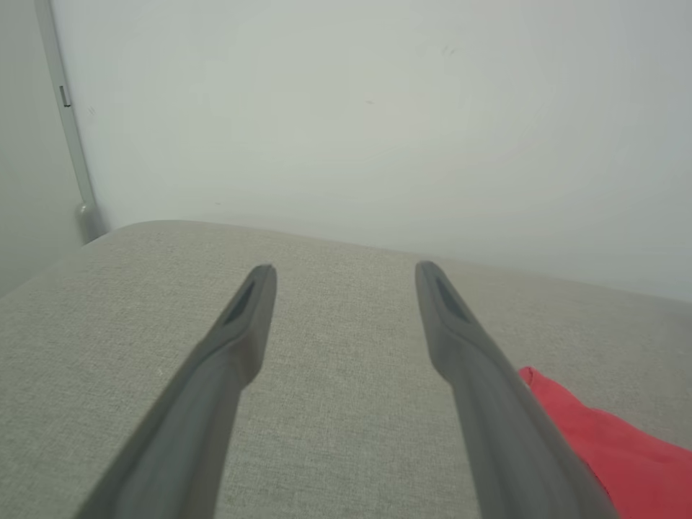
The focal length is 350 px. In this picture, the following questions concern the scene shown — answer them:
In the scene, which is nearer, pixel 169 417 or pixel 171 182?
pixel 169 417

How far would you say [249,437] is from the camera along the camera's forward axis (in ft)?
0.761

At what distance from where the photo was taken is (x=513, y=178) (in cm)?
58.9

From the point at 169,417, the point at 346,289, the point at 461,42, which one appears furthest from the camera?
the point at 461,42

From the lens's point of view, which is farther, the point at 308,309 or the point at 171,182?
the point at 171,182

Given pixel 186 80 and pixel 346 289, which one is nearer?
pixel 346 289

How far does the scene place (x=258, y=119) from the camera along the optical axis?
2.029 feet

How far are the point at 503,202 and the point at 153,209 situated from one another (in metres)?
0.702

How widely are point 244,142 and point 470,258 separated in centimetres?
47.6

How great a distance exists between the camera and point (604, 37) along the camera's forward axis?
18.39 inches

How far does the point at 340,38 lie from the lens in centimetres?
53.0

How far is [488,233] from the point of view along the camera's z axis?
646 mm

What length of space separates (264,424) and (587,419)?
0.745 ft

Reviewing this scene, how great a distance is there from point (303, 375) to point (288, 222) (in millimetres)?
475

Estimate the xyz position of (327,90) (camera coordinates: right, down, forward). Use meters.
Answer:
(-0.031, -0.278, 0.572)

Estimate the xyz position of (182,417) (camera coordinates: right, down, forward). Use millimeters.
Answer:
(-28, 27, 63)

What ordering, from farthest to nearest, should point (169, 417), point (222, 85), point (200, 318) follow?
point (222, 85)
point (200, 318)
point (169, 417)

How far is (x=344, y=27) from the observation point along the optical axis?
0.521 meters

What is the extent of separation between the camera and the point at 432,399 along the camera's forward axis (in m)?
0.267

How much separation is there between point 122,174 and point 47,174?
0.121m

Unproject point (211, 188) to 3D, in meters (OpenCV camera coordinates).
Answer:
(-0.267, -0.142, 0.707)

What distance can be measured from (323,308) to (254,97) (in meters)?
0.432

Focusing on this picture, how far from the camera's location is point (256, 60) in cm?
56.9
